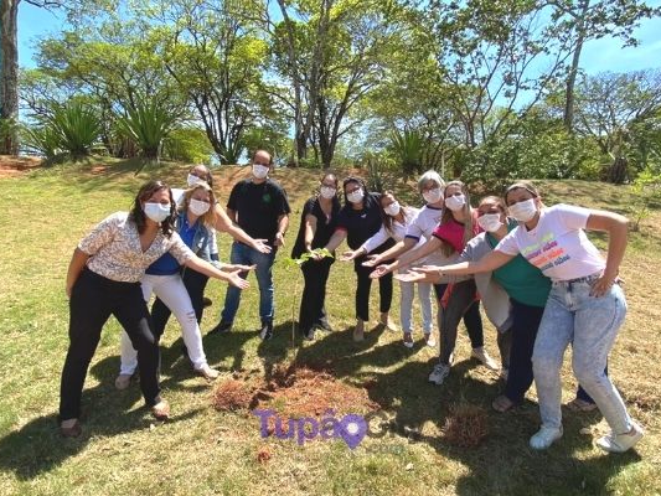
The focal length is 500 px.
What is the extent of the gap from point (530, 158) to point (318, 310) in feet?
24.8

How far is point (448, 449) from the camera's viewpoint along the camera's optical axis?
3.16 m

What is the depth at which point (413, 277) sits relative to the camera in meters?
3.49

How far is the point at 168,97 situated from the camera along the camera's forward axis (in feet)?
74.9

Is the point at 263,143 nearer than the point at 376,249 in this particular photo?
No

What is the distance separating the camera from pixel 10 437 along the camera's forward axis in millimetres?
3229

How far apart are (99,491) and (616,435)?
120 inches

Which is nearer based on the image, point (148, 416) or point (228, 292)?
point (148, 416)

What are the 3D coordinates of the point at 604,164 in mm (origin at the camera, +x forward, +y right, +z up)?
(13302, 7382, 2253)

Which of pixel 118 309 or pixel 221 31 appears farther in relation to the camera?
pixel 221 31

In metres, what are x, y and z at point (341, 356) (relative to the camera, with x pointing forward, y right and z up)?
(4.44, 0.10, -0.97)

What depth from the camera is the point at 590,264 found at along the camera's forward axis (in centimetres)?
281

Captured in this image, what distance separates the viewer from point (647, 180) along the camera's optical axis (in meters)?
8.81

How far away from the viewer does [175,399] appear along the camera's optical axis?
12.0ft

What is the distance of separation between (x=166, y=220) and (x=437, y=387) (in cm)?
239

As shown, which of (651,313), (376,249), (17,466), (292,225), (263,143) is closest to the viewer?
(17,466)

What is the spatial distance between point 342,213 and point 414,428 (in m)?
1.96

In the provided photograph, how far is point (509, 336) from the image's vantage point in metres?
3.82

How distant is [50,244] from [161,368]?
4.58 metres

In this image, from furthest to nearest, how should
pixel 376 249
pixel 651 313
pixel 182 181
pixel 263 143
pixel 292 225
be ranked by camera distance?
1. pixel 263 143
2. pixel 182 181
3. pixel 292 225
4. pixel 651 313
5. pixel 376 249

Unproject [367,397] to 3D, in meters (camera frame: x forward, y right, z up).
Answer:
(3.74, 0.28, -1.12)

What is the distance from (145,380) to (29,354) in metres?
1.68

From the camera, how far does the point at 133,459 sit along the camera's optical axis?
119 inches
